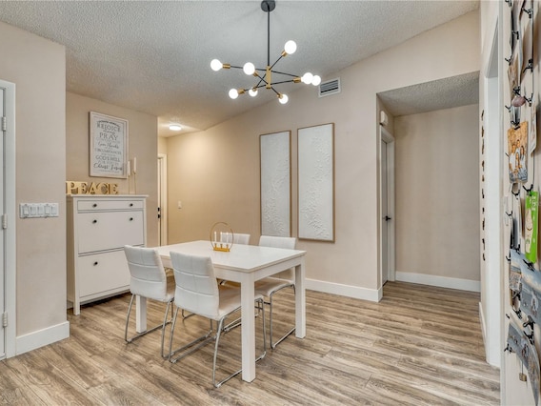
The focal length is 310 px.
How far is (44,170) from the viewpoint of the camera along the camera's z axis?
2.44 m

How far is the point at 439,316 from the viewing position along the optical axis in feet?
10.3

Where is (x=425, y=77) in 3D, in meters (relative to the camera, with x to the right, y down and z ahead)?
(1.60, -1.30, 3.27)

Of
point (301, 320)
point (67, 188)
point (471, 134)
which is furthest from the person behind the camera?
point (471, 134)

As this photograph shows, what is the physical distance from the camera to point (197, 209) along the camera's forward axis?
5.24m

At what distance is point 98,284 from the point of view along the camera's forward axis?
330 centimetres

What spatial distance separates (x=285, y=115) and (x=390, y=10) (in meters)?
1.76

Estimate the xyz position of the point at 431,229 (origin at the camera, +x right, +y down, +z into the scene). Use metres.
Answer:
(2.19, 0.36, 4.28)

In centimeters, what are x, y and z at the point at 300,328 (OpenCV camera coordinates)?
(25, 107, 266)

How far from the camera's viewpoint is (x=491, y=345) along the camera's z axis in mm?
2238

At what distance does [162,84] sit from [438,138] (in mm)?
3595

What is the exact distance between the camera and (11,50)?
228cm

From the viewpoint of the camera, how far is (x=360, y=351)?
2.43 m

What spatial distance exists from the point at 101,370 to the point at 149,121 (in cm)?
330

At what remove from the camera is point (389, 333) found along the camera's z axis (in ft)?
9.06

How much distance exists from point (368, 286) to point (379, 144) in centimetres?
166

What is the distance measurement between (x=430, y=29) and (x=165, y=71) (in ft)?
9.14

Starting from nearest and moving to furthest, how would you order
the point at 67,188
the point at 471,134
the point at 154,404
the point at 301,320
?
the point at 154,404, the point at 301,320, the point at 67,188, the point at 471,134

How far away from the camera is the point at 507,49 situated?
133 cm

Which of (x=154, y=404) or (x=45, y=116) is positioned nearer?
(x=154, y=404)

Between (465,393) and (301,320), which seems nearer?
(465,393)

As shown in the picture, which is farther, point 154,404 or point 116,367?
point 116,367

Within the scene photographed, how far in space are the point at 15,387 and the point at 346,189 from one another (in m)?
3.43
